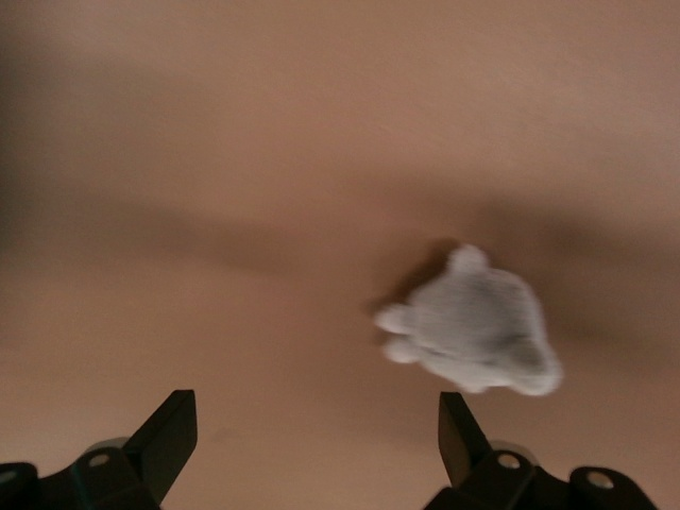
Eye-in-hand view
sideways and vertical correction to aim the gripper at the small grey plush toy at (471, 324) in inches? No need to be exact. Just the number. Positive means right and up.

4, 0

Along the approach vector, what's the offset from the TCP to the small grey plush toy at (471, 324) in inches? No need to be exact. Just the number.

5

